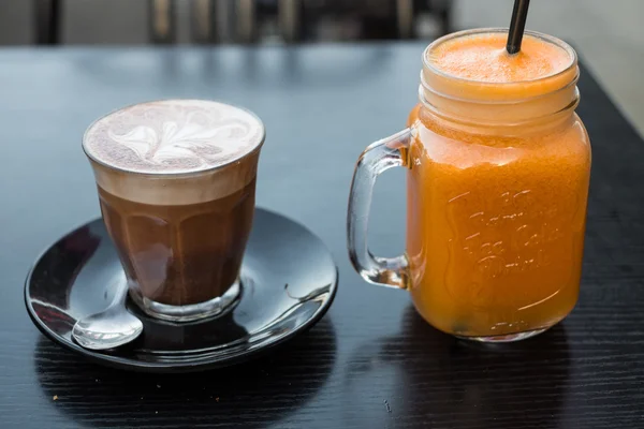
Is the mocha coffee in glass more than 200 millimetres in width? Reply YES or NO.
NO
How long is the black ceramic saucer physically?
about 144 millimetres
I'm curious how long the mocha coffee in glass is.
about 100 millimetres
